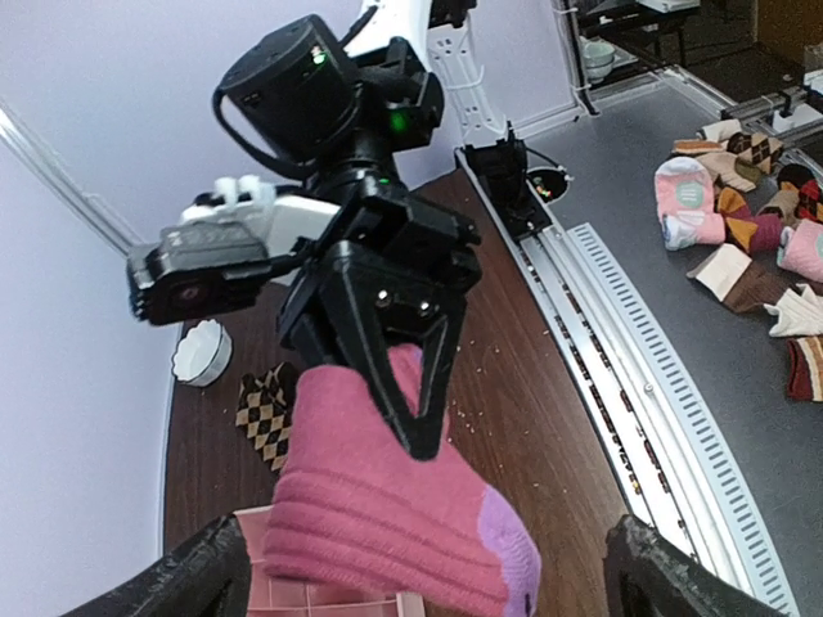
The forward offset of the pink sock at (367, 517) from the gripper's fingertips along the tool axis is 1.6 cm.
Relative to the gripper, the pink sock at (367, 517) is on the left.
